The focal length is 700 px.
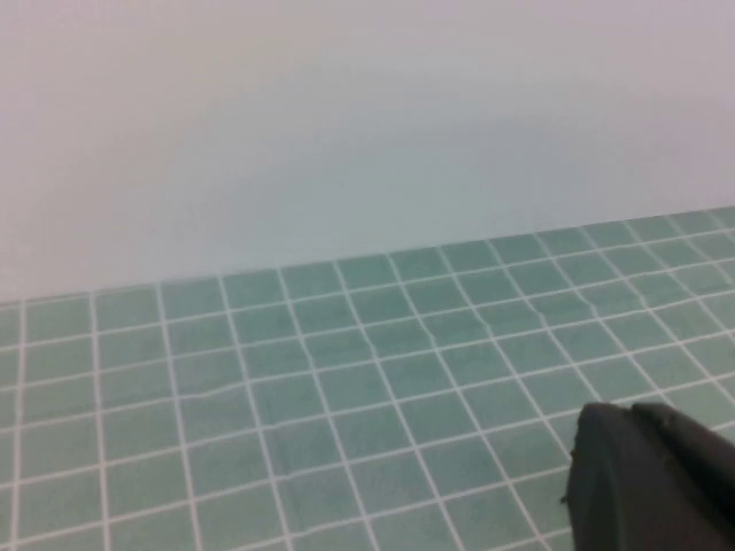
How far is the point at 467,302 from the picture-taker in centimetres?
59.2

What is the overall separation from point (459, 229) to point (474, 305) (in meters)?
0.09

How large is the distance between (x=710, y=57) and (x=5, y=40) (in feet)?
1.79

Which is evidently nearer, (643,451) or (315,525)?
(643,451)

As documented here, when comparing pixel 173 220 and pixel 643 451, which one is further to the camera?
pixel 173 220

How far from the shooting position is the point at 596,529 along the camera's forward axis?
0.10 meters

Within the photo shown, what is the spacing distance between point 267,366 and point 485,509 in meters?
0.19

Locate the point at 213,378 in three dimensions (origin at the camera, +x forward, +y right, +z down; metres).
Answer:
(0.522, -0.117, 0.071)

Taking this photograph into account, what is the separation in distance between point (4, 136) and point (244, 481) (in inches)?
11.19

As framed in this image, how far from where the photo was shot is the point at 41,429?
486 millimetres

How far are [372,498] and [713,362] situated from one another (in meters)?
0.28

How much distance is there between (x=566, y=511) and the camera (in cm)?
43.1

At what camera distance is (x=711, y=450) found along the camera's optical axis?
96 millimetres

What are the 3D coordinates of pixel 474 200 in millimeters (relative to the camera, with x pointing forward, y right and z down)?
(629, 94, -74)

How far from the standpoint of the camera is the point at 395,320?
573 millimetres

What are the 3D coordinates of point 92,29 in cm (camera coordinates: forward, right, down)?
(44.7, -17.6, -16.1)

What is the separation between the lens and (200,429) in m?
0.48

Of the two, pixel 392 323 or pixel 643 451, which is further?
pixel 392 323

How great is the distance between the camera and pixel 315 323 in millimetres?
570

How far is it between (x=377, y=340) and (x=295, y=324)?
70mm

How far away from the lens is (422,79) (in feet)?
1.76
